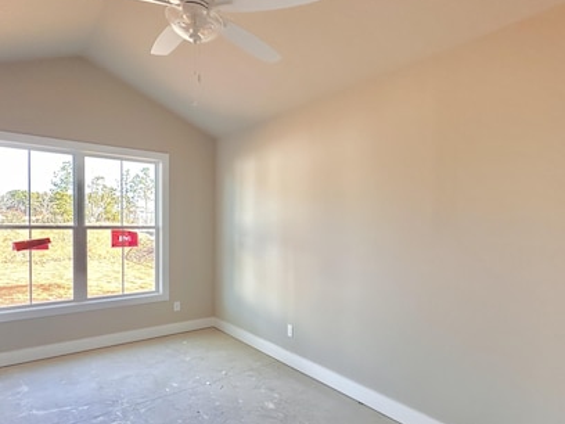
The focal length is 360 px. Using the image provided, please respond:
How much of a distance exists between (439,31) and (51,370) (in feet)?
14.3

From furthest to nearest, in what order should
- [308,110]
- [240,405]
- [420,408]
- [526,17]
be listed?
[308,110] → [240,405] → [420,408] → [526,17]

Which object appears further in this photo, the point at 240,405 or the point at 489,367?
the point at 240,405

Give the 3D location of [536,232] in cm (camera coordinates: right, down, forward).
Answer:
(141, 11, 184)

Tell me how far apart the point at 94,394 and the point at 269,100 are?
303cm

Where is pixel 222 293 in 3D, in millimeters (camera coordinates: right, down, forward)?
(-776, 1110, 4914)

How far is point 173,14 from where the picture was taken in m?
1.76

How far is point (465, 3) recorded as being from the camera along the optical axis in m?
1.98

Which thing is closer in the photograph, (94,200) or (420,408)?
(420,408)

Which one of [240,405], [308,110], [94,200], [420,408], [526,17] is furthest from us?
[94,200]

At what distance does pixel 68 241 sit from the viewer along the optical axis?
167 inches

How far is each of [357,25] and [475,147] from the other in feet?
3.62

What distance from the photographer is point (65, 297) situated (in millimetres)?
4199

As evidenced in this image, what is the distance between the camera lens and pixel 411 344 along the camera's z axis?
2452mm

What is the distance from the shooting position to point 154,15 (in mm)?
3133

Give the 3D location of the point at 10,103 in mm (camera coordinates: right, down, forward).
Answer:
(-2593, -1029, 3889)

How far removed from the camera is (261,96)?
3.64m

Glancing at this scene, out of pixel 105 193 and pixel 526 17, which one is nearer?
pixel 526 17

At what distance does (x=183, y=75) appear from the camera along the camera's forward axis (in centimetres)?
385

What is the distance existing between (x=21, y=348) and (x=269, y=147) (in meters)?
3.24

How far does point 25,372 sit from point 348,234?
331 cm

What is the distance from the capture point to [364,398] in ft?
9.11

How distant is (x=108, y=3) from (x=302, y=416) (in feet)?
11.9
